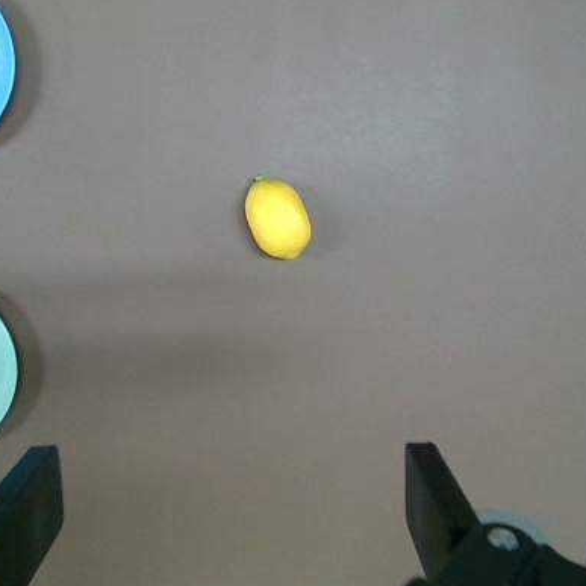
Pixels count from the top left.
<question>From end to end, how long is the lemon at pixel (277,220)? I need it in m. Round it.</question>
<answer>0.09 metres.</answer>
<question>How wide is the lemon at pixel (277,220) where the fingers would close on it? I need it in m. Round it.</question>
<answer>0.06 metres.</answer>
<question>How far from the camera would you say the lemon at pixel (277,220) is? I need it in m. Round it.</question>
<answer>0.58 metres.</answer>
